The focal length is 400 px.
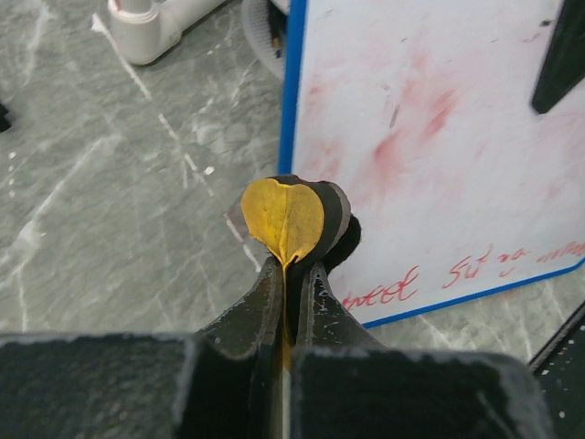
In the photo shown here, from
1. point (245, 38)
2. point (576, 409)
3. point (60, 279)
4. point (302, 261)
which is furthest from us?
point (245, 38)

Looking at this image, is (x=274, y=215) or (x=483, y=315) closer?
(x=274, y=215)

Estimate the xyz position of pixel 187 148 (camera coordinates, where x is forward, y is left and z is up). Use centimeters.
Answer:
(30.6, 7.9, 5.4)

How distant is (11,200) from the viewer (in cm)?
26.1

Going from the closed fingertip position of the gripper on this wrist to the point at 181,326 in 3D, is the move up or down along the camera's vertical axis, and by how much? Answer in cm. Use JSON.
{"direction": "down", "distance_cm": 4.9}

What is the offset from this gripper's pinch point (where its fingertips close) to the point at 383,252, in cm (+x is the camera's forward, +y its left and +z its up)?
(7.7, -5.0, -0.1)

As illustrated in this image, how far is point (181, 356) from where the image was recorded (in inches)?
1.50

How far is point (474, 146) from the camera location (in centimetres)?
20.8

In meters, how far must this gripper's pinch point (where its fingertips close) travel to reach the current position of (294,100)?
0.066

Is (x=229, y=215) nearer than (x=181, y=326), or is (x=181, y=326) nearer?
(x=181, y=326)

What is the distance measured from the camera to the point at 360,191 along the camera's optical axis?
19.5cm

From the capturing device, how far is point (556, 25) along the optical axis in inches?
7.24

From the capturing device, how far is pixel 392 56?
16.3cm

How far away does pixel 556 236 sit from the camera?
288 millimetres

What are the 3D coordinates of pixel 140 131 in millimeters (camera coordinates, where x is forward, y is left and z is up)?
(304, 114, 66)

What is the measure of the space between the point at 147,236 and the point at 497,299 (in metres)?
0.271

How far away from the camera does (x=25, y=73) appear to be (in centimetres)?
30.3

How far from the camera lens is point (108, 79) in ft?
1.039

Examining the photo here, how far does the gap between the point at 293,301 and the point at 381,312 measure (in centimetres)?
16.9

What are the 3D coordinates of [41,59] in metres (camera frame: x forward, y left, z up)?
(0.311, 0.191, 0.122)

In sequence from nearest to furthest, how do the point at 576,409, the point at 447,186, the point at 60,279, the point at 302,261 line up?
the point at 302,261 → the point at 447,186 → the point at 60,279 → the point at 576,409

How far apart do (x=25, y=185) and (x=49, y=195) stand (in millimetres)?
17

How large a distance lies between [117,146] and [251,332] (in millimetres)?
254

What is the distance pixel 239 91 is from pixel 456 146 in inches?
8.03

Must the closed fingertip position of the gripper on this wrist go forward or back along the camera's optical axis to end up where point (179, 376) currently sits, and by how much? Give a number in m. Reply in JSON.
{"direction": "back", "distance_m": 0.112}

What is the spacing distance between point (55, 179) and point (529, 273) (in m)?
0.357

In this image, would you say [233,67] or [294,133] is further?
[233,67]
